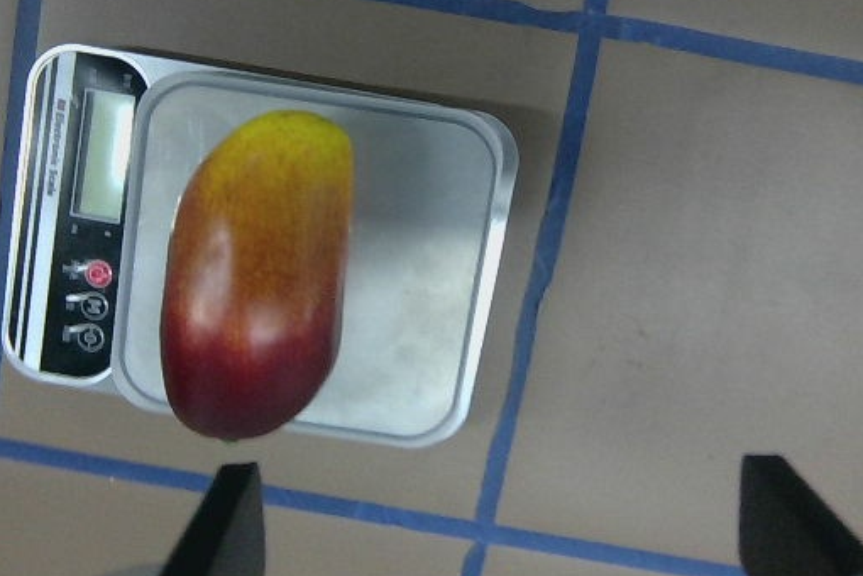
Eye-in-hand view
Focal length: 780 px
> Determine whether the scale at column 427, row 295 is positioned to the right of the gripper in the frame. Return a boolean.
false
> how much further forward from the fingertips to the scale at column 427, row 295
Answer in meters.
The approach depth from the fingertips to the scale at column 427, row 295 is about 0.186 m.
